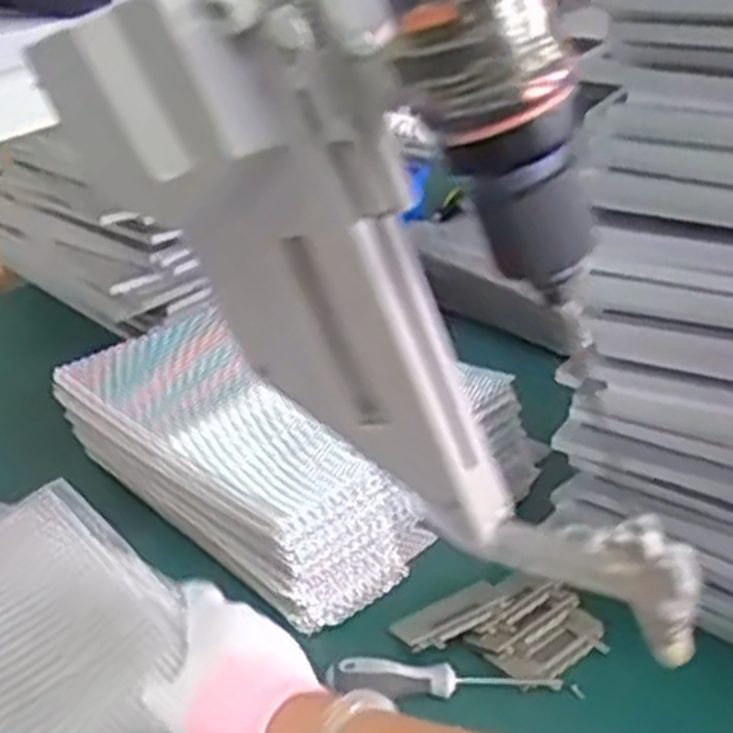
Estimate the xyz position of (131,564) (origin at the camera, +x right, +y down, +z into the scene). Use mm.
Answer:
(-176, 147, 758)

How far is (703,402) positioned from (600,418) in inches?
4.03

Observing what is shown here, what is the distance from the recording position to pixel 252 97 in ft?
0.869

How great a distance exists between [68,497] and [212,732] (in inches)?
13.45

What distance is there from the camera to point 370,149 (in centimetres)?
26.9

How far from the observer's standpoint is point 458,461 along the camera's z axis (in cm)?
31.0

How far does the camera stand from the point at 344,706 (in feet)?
1.728

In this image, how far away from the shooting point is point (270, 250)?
0.299 metres

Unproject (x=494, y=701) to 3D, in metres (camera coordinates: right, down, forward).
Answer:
(0.088, 0.230, 0.697)

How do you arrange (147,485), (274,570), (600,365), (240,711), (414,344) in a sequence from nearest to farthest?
1. (414,344)
2. (240,711)
3. (600,365)
4. (274,570)
5. (147,485)

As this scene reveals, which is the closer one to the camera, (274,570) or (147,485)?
(274,570)

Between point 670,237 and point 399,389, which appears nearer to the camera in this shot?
point 399,389

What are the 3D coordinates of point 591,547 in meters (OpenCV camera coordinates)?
(0.068, 0.055, 0.310)

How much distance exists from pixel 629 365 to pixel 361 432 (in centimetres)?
33.6

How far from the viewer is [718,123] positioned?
536 mm

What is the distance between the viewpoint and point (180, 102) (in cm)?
25.8

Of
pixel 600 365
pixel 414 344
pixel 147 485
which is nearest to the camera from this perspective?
pixel 414 344

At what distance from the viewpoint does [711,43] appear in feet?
1.707

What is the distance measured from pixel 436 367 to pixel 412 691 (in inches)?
17.78

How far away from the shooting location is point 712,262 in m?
0.570

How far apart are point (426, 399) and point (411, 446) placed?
0.81 inches

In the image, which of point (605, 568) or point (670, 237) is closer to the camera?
point (605, 568)

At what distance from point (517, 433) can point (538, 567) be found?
568 millimetres
